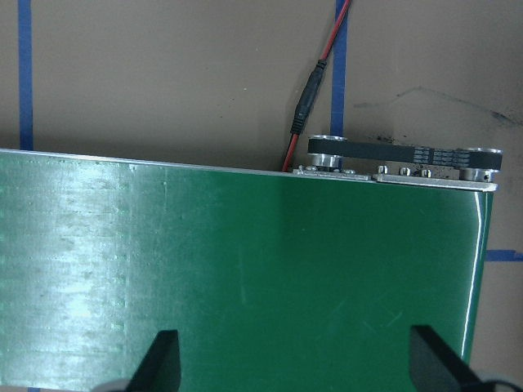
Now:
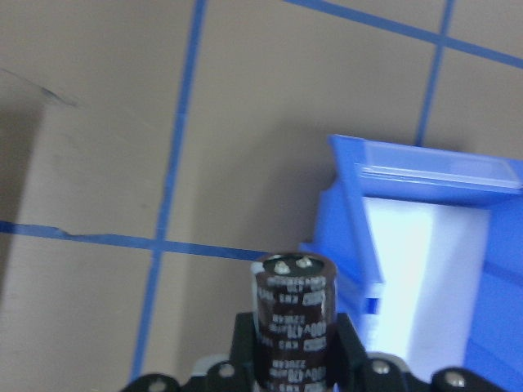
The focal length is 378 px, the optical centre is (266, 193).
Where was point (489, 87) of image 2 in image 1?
out of view
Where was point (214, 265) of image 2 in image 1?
out of view
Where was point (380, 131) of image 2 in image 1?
out of view
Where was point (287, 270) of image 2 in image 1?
moved
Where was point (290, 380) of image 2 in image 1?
moved
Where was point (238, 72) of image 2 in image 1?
out of view
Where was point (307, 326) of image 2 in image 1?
moved
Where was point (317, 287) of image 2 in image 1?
moved
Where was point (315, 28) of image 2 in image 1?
out of view
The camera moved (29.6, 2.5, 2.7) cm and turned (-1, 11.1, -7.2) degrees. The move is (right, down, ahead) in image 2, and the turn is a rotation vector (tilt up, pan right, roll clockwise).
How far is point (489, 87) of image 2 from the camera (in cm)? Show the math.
In image 1: out of view, so can't triangulate
Depth by eye ≈ 39.0 cm
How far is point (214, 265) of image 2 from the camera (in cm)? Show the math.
In image 1: out of view, so can't triangulate
Depth by eye ≈ 35.2 cm
